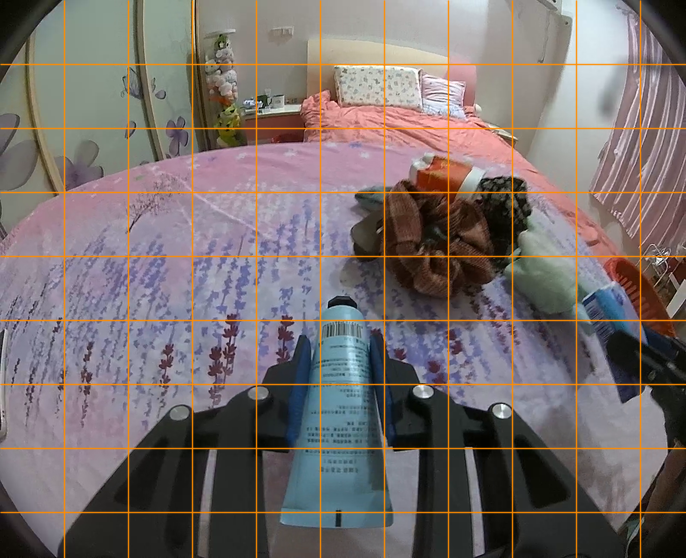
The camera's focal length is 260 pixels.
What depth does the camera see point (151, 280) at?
roughly 0.179 metres
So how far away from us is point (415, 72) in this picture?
roughly 1.515 metres
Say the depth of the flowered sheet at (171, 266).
roughly 0.190 metres
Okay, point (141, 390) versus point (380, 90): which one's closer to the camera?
point (141, 390)
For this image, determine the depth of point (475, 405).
roughly 0.132 metres
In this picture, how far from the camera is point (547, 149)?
roughly 1.993 metres
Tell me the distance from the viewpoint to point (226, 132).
roughly 1.649 metres
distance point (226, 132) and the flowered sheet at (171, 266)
roughly 1.974 metres
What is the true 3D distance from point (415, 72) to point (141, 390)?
roughly 2.274 metres
